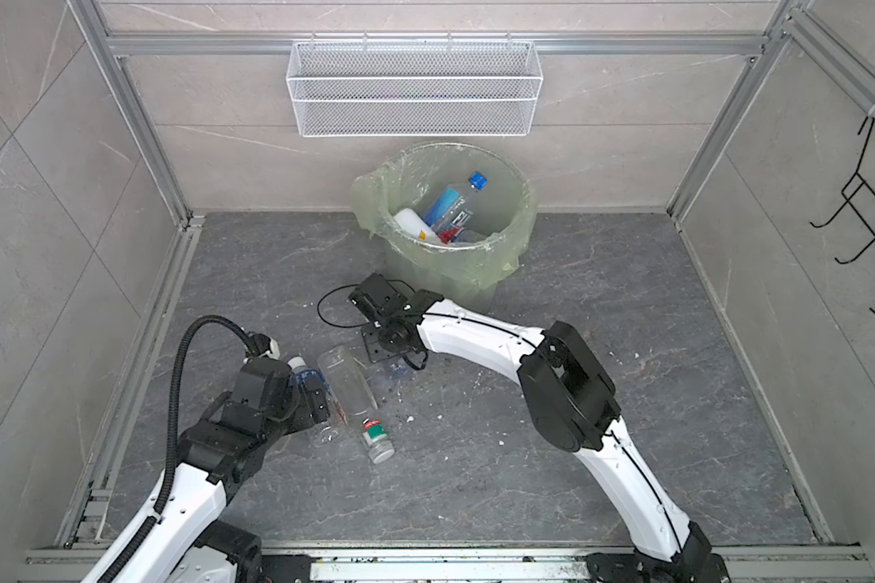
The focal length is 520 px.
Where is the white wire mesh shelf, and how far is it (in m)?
(334, 95), 0.952 m
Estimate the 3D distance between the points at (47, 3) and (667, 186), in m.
1.266
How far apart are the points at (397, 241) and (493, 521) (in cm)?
46.1
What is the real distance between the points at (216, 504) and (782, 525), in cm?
84.5
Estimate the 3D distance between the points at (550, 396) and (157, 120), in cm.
95.1
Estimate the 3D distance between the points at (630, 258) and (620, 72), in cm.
39.9
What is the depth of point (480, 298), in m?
0.965
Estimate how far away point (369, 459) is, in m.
0.852
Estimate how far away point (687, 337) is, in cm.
102.5
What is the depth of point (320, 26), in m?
0.919
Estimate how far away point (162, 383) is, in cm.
96.4
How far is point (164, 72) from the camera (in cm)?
98.9
